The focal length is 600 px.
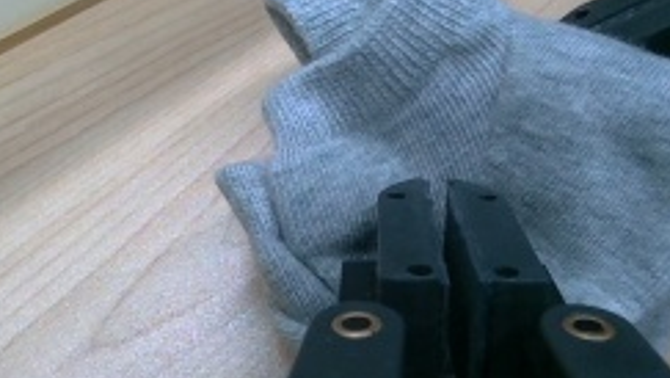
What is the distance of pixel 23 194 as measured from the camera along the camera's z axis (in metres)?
0.131

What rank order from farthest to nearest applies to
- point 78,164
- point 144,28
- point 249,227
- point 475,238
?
point 144,28 → point 78,164 → point 249,227 → point 475,238

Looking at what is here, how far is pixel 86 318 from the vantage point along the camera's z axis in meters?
0.115

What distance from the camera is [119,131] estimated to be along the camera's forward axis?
0.141 m

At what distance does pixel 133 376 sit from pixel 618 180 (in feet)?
0.289

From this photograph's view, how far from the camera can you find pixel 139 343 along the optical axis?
11.2 centimetres

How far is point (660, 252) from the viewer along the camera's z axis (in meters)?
0.083

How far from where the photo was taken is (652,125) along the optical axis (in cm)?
8.2

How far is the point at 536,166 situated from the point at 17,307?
98mm

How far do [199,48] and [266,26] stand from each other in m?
0.019

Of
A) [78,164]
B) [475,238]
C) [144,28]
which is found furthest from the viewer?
[144,28]

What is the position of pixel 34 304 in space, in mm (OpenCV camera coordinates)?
(-56, 22, 117)

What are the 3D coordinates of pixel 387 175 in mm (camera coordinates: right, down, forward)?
(8, -2, 95)

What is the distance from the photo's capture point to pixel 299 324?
0.322 ft

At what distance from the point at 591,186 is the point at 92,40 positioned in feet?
0.425

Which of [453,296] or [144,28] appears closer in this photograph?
[453,296]

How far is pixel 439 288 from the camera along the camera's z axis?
2.77 inches

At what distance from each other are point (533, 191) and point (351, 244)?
2.9 cm

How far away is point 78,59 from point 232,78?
0.039m

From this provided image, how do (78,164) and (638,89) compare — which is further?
(78,164)

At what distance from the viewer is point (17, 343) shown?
11.2 centimetres

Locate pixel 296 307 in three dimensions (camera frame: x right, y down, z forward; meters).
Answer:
(-0.006, 0.019, 0.095)
